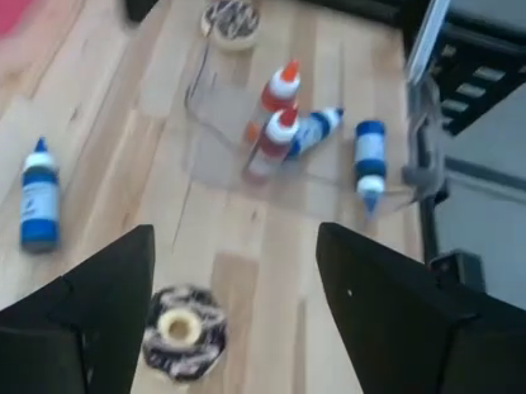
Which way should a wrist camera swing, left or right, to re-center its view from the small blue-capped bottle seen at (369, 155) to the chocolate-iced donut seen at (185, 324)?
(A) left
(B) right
(A)
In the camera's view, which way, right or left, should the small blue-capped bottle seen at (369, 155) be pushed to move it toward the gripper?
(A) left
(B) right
(A)
